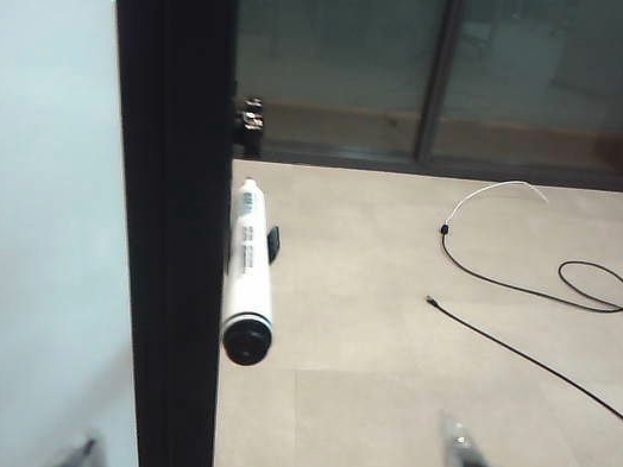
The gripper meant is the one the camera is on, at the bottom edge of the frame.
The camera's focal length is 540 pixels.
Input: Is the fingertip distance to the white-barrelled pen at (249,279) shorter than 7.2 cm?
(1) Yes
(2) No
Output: 2
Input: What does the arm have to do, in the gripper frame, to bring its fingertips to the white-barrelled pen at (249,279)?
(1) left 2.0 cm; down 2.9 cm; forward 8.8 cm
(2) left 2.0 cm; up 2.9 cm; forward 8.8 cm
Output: 1
